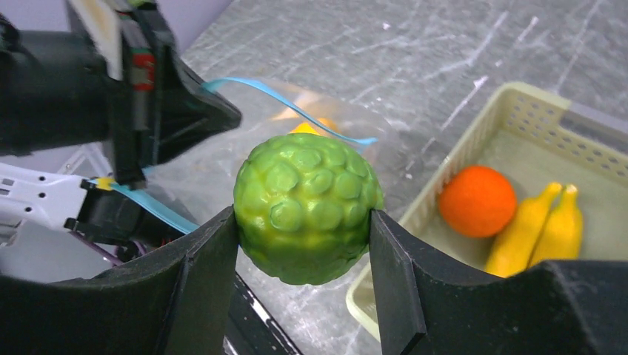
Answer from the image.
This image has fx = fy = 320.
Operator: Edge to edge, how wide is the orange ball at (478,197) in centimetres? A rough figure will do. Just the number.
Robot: 7
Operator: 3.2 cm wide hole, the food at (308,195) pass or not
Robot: No.
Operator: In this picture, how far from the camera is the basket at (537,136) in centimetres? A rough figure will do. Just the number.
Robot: 37
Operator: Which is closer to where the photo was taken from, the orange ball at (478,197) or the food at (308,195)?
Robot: food
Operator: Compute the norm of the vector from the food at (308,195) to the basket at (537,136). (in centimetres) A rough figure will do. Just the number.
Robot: 35
